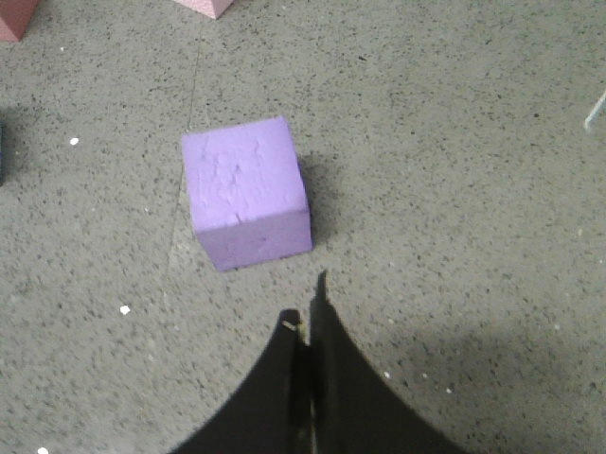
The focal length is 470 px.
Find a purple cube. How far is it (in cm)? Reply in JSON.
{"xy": [249, 205], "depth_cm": 23.2}
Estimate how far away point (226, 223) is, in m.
0.229
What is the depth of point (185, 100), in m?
0.340
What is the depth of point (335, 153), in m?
0.313
